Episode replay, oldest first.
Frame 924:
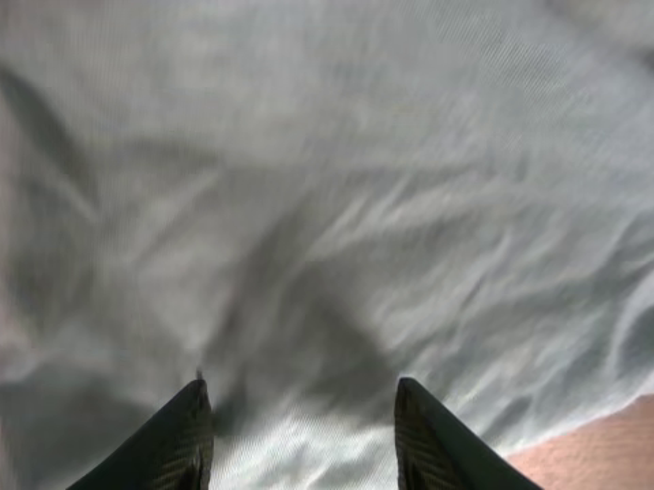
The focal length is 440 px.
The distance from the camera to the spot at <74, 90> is 8.2 cm.
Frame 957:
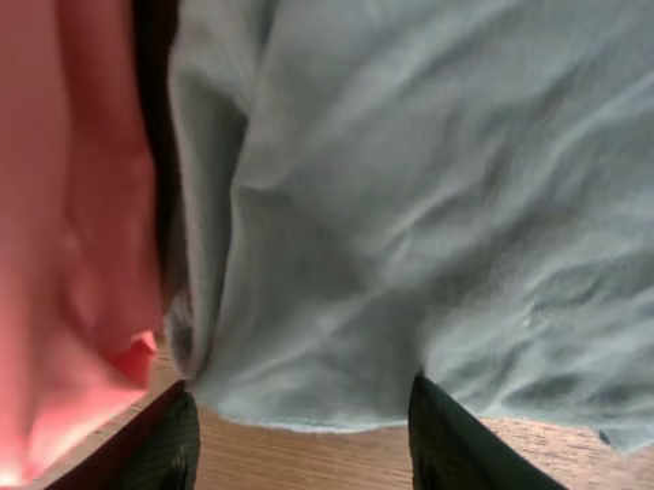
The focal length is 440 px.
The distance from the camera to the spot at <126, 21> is 8.2 cm.
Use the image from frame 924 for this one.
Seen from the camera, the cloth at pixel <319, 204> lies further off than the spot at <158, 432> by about 3.0 cm.
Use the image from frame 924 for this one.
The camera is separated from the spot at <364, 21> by 9.3 cm.
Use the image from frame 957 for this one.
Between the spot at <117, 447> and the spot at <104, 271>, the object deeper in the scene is the spot at <104, 271>.
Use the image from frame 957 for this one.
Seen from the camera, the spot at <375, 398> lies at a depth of 9.9 cm.
